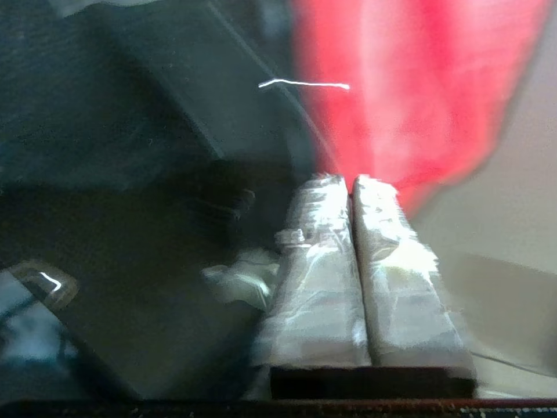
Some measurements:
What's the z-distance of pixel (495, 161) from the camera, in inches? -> 13.2
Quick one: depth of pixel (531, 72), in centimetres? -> 27.0
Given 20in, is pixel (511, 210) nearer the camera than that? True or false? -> true
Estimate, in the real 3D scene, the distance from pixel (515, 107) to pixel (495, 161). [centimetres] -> 5.9
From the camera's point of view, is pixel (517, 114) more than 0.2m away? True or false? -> true
